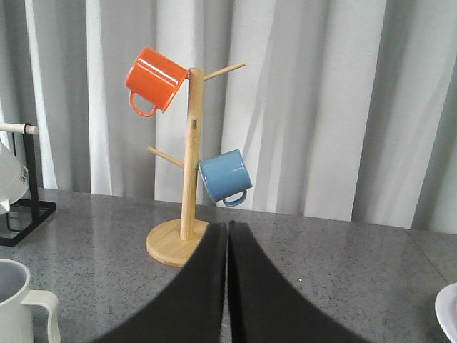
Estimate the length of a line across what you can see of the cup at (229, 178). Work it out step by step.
Real size ≈ 6.8 cm
Endpoints: (205, 187), (247, 173)
Size in the image = √((247 − 205)² + (187 − 173)²) = 44 px
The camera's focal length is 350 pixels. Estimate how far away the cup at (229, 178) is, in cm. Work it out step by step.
Distance = focal length × real size / size in the image = 350 × 6.8 / 44 = 54.1 cm
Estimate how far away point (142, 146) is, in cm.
74.2
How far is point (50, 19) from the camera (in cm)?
63.2
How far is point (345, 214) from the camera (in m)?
0.718
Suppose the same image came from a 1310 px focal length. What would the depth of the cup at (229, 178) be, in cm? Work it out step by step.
Distance = focal length × real size / size in the image = 1310 × 6.8 / 44 = 202.5 cm
